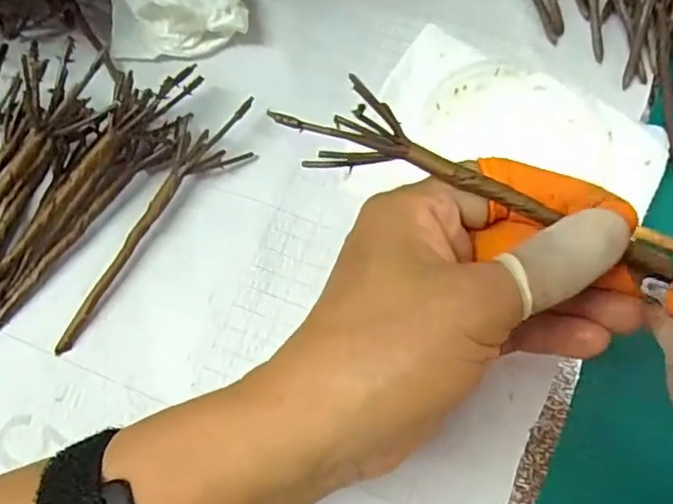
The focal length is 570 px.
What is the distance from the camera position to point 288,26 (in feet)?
1.023

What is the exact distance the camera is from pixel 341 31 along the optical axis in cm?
31.4

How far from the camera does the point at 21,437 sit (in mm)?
233

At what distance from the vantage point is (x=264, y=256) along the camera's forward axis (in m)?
0.260

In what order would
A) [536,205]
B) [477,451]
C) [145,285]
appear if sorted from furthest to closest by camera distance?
[145,285]
[477,451]
[536,205]

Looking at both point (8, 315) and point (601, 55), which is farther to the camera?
point (601, 55)

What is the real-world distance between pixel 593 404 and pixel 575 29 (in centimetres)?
20.1

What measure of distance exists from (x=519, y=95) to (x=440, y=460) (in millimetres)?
182

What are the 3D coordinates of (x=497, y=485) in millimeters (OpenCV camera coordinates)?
(63, 92, 224)

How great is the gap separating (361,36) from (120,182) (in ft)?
0.498

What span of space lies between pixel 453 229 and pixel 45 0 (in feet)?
0.831

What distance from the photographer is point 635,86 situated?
299mm

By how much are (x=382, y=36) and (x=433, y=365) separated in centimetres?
22.1

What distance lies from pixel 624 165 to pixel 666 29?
0.085 m

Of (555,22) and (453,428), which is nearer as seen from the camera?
(453,428)

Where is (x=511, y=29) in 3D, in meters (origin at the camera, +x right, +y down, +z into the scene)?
(0.093, -0.119, 0.306)

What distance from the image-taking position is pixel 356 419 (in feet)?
0.495

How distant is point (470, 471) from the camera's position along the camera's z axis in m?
0.229

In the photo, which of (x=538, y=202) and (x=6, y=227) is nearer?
(x=538, y=202)

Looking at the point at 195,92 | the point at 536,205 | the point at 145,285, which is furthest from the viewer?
the point at 195,92

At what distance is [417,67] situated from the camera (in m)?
0.296

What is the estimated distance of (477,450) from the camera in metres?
0.232

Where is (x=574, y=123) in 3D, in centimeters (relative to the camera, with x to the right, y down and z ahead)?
(11.8, -6.4, 28.5)
